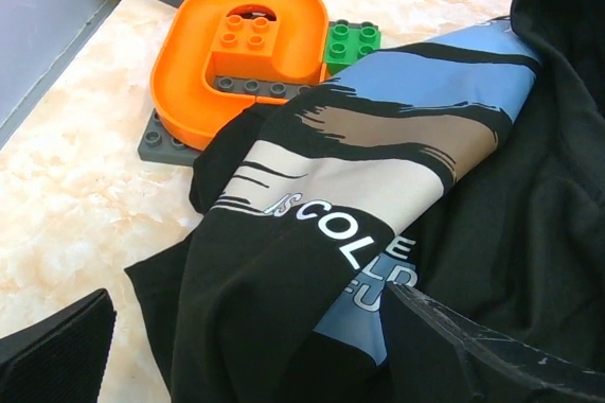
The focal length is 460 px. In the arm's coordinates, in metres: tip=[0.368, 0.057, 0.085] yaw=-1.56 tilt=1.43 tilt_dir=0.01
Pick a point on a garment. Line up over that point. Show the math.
Garment: at (552, 243)
Going straight down, the gripper lands at: (252, 297)
Error right in the image ~ 0.106 m
Error up in the image ~ 0.021 m
Image right, in the arm's axes = (cos(yaw), sin(yaw)) = (cos(-1.56), sin(-1.56)) = (0.011, -1.000)
Image up, in the arm's axes = (-sin(yaw), cos(yaw)) = (1.000, 0.011)
Move = error right * image right + error up * image up = 0.106 * (0.011, -1.000) + 0.021 * (1.000, 0.011) = (0.022, -0.106) m
New position = tip + move = (0.368, 0.057) + (0.022, -0.106) = (0.390, -0.049) m
Distance to move = sqrt(0.022**2 + (-0.106)**2) = 0.108 m
Lined up before moving (within 0.02 m)? 0.108 >= 0.02, so no
